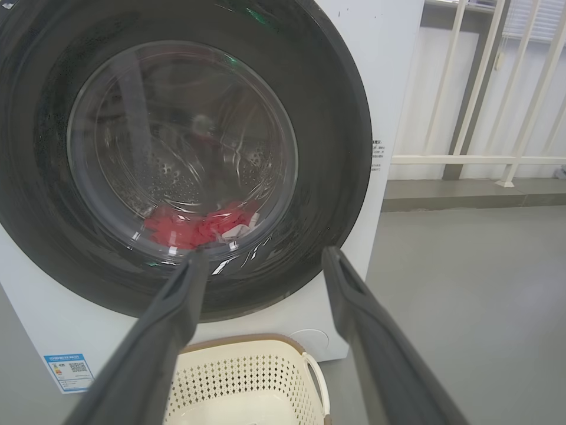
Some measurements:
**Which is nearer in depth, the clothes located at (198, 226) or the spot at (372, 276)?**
the clothes located at (198, 226)

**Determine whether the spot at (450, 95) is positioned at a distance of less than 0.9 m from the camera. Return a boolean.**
false

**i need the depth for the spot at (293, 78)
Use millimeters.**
approximately 314 mm

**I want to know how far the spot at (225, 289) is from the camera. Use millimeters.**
approximately 423 mm

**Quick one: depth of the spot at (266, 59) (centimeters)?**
approximately 30.3 cm

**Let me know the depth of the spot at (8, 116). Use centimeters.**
approximately 26.5 cm

